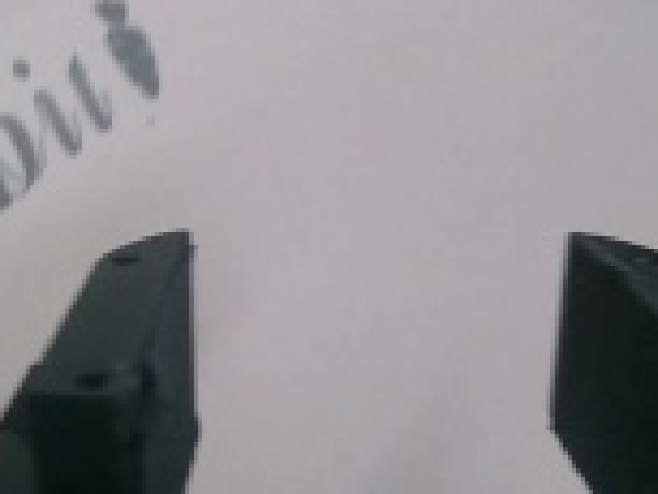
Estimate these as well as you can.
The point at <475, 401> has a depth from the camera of 17.5cm.
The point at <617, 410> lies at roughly 9.4cm from the camera.
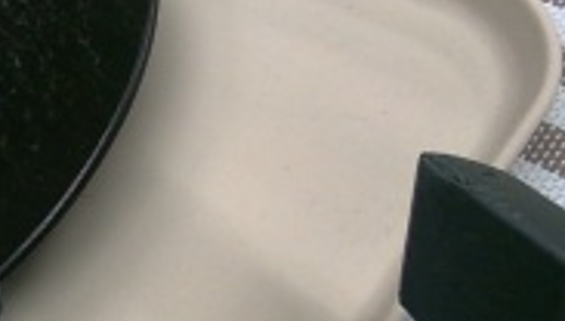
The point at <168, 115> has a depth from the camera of 16.6cm.
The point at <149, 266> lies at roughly 14.3cm from the camera.
